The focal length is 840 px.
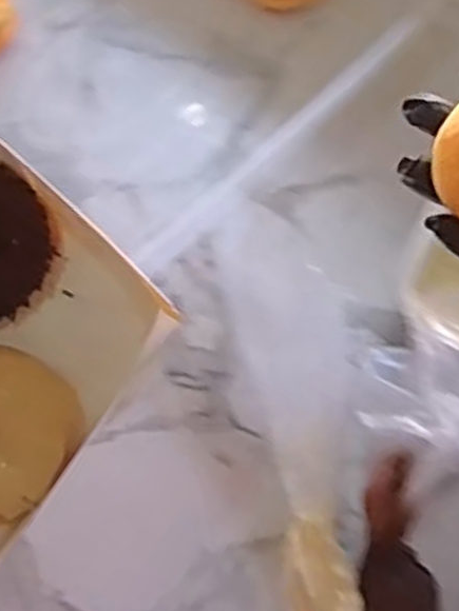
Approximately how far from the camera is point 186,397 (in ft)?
1.699

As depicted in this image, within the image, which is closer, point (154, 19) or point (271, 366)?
point (271, 366)

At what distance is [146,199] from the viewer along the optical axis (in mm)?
549

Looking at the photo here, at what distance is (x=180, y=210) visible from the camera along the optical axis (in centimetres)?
55.0

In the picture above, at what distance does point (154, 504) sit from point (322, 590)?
10.4 centimetres

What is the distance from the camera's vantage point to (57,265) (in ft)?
1.210

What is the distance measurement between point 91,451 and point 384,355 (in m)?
0.177

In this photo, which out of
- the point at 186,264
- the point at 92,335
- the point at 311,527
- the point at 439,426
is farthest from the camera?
the point at 186,264

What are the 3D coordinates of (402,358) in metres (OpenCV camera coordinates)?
(0.092, 0.027, 0.468)

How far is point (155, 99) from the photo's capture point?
0.570 meters

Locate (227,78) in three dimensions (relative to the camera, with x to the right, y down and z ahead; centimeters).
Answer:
(-0.1, -16.1, 58.1)

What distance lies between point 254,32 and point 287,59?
3.3cm

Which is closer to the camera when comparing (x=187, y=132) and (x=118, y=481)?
(x=118, y=481)

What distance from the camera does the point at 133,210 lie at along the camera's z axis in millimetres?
546

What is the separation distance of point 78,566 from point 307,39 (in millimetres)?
374

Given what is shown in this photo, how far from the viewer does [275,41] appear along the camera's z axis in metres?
0.586

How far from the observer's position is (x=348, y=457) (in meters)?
0.500

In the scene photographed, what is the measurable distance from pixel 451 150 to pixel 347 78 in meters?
0.232

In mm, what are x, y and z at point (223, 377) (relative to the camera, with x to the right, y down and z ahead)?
(-5, 43, 525)

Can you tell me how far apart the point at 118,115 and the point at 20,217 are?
8.88 inches

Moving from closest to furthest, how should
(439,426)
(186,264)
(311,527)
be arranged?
1. (439,426)
2. (311,527)
3. (186,264)

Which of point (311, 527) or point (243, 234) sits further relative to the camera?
point (243, 234)

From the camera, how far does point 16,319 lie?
1.212 feet
